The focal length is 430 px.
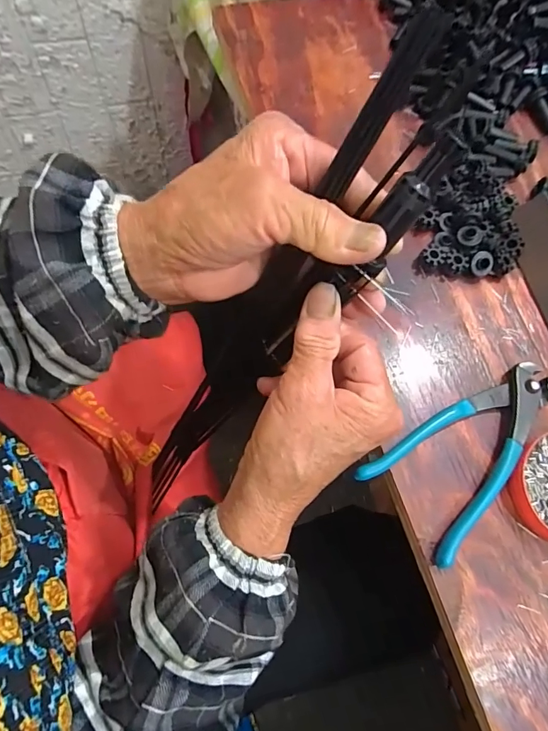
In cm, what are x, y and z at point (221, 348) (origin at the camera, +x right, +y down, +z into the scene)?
(-7.2, -1.9, 60.1)

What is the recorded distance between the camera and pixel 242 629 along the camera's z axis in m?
0.204

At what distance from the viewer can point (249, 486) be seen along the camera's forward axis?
224 mm

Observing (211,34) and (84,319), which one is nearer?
(84,319)

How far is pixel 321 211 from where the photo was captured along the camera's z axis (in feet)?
0.662

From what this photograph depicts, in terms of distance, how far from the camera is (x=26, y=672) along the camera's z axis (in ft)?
0.614

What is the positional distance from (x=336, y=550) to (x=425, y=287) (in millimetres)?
269

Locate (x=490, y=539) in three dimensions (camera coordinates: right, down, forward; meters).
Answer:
(0.147, 0.119, 0.282)

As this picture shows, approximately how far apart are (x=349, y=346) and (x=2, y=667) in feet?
0.750

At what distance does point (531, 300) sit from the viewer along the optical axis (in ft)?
1.198

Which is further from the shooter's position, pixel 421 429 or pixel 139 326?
pixel 421 429

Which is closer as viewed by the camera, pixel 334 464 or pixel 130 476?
pixel 334 464

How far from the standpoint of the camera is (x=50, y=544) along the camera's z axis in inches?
10.00

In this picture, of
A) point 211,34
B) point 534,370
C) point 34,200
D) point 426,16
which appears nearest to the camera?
point 34,200

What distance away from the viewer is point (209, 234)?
0.200 meters

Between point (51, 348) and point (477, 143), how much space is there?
385 millimetres

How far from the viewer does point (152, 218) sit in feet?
0.690

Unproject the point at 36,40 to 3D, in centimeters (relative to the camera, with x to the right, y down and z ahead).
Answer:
(-32.7, -44.0, 66.3)

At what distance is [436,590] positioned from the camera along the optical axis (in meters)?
0.269

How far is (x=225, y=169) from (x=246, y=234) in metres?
0.032

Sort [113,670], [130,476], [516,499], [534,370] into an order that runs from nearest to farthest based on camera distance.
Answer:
[113,670]
[516,499]
[534,370]
[130,476]

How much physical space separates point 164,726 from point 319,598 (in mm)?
220

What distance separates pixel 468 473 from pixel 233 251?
8.76 inches
